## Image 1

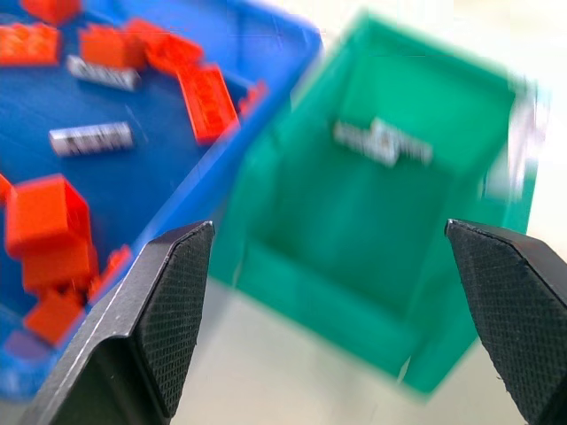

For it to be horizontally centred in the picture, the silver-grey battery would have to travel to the right.
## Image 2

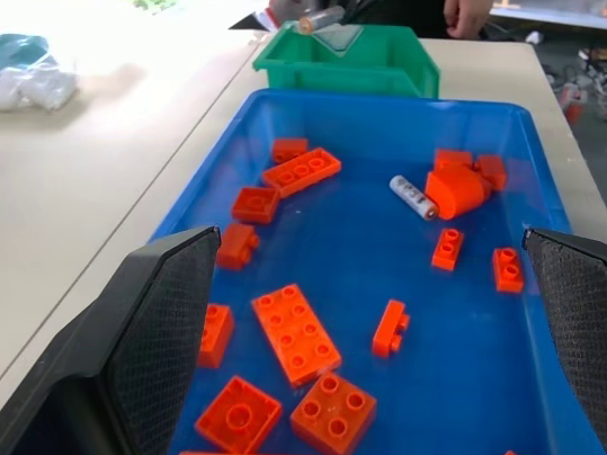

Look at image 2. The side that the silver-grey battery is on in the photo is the right.
